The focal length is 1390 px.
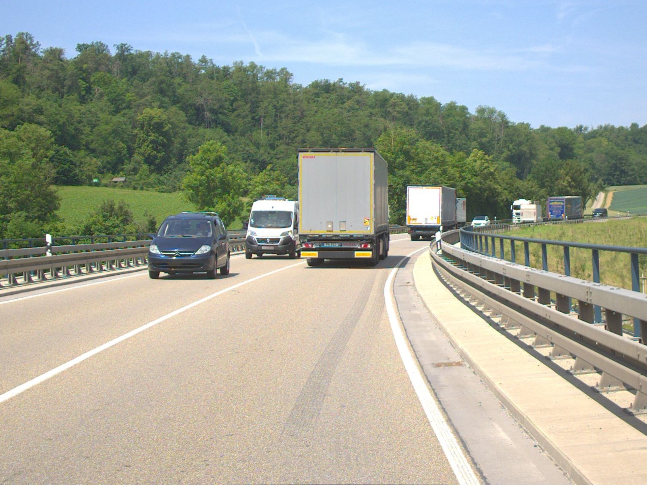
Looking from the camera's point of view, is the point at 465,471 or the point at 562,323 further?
the point at 562,323

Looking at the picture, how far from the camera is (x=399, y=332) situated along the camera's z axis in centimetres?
1894

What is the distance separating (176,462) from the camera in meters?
8.65

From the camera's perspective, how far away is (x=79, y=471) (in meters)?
8.36

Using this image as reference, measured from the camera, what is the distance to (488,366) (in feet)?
45.2

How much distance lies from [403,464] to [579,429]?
4.56 ft

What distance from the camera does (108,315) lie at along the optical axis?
21.6 m

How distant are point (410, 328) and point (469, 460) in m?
10.7

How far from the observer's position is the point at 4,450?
902cm

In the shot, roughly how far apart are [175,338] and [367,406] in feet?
21.9

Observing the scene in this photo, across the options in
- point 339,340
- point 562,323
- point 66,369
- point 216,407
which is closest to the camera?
point 216,407

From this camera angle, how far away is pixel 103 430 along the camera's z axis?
992 cm

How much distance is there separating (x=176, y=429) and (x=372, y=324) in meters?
10.4

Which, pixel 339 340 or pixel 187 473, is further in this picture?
pixel 339 340

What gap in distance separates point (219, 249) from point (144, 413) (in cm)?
2732

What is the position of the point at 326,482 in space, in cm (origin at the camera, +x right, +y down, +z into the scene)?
(2, 137, 797)

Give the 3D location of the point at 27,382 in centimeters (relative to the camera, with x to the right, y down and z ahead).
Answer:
(-272, 128, 1275)

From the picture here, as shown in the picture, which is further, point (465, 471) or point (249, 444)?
point (249, 444)

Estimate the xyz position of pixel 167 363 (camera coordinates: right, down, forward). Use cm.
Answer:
(-165, 126, 1461)

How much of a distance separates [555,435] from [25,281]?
77.8ft

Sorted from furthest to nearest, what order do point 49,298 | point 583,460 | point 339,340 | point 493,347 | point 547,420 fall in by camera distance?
point 49,298, point 339,340, point 493,347, point 547,420, point 583,460

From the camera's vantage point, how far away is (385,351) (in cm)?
1604

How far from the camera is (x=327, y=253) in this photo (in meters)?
45.1
